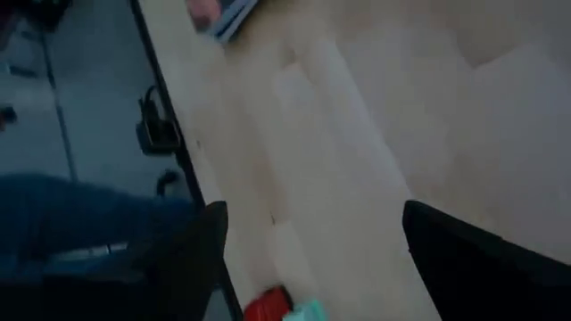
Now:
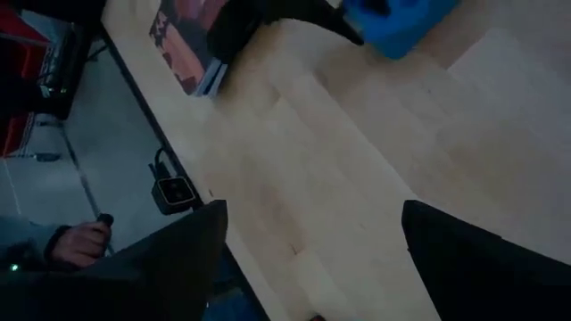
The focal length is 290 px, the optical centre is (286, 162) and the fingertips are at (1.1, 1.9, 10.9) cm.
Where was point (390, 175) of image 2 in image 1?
[387, 161]
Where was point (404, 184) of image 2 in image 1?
[399, 173]
